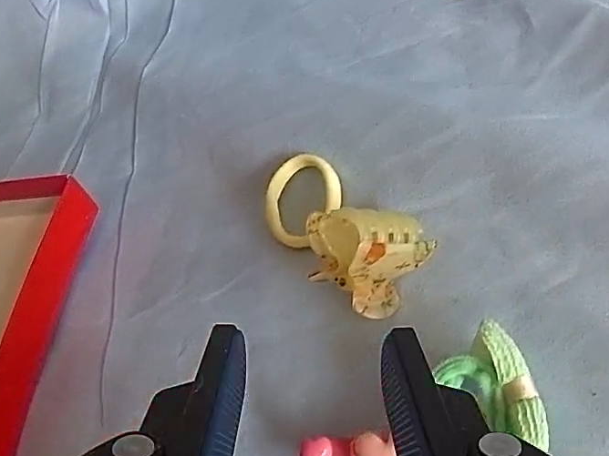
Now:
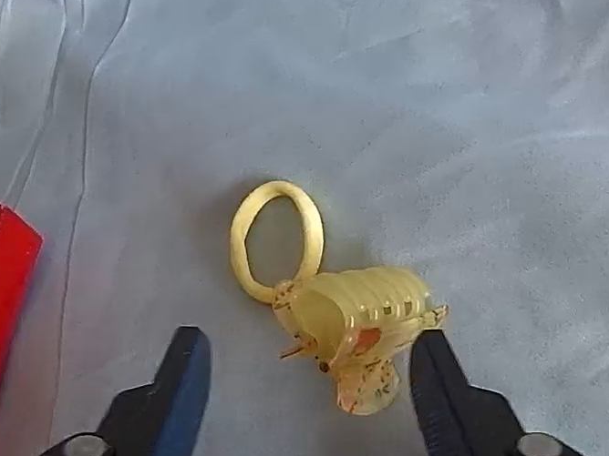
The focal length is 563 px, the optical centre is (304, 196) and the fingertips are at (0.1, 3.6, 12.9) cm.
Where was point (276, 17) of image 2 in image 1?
[303, 30]
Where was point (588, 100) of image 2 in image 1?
[550, 92]
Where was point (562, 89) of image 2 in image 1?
[530, 85]
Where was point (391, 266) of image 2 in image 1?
[394, 211]
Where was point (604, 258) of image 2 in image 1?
[556, 203]
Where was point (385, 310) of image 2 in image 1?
[390, 235]
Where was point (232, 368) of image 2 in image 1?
[266, 298]
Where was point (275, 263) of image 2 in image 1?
[302, 216]
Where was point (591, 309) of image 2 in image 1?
[546, 241]
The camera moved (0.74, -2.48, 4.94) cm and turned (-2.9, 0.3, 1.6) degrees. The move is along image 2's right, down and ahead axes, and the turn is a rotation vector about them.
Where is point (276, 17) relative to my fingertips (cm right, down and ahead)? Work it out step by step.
Same point in image 1: (303, 30)
Lens distortion: small
With the camera's turn undone = (303, 30) rotated by (2.9, -0.3, -1.6) degrees = (295, -1)
Disparity in x = 295 - 276 = 19 px
Pixels from centre = 295 - 304 = -9 px
Depth = (focal length × move right - pixels from centre × move ahead) / disparity = (563 × 0.74 - (-9) × 4.94) / 19 = (416.62 - (-44.46)) / 19 = 461.08 / 19 = 24.3 cm
Right of the camera ≈ -1.3 cm
Down from the camera ≈ -8.0 cm
Offset = (right, down, depth) - fingertips = (-1.3, -8.0, 24.3) - (0.1, 3.6, 12.9) = (-1.4, -11.6, 11.4) cm
If I closed now, would that point be between the fingertips? no
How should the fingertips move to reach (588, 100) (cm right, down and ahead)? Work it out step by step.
Same point in image 1: (550, 92)
Lens distortion: too large to triangulate
Depth ≈ 16.0 cm
Right of the camera ≈ 9.0 cm
Down from the camera ≈ -3.1 cm
Offset = (right, down, depth) - fingertips = (9.0, -3.1, 16.0) - (0.1, 3.6, 12.9) = (8.9, -6.7, 3.1) cm
If I closed now, would that point be between the fingertips? no
